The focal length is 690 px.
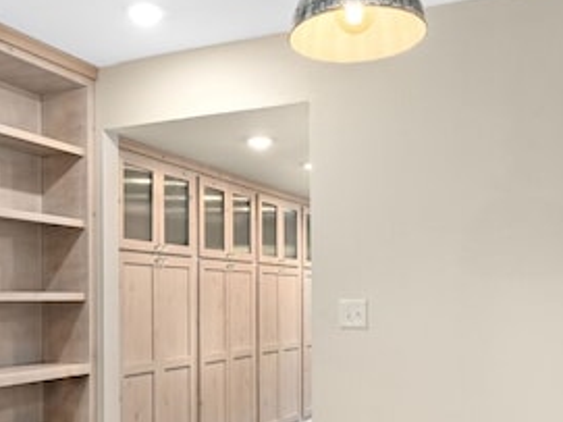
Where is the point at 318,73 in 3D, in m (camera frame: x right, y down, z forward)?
(0.17, -0.60, 3.26)

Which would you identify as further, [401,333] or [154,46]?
[154,46]

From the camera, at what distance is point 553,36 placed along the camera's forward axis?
285cm

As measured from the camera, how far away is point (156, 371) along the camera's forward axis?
419 centimetres

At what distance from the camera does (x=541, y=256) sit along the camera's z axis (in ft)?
9.03

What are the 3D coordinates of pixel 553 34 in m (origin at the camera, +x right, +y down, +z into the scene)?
(1.06, -0.67, 2.85)

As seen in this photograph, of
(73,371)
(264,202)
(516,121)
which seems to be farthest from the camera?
(264,202)

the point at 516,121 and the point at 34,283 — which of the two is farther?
the point at 34,283

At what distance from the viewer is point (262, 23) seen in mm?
3270

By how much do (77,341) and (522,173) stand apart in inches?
92.4

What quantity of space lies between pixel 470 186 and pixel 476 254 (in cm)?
28

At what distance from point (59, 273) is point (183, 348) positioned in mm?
1105

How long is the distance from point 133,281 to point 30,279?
610 millimetres

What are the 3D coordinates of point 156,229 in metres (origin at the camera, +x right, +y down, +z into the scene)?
(-0.78, 0.13, 4.30)

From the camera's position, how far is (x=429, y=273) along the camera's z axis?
115 inches

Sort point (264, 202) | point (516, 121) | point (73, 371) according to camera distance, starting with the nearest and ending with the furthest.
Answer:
1. point (516, 121)
2. point (73, 371)
3. point (264, 202)

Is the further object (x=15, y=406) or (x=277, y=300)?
(x=277, y=300)

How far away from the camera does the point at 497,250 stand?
282cm

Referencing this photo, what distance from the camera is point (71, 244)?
3701 mm

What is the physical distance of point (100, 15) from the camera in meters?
3.14

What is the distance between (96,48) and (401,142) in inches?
62.6

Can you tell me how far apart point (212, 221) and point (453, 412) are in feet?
8.48

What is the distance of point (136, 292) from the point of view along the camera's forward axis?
407cm
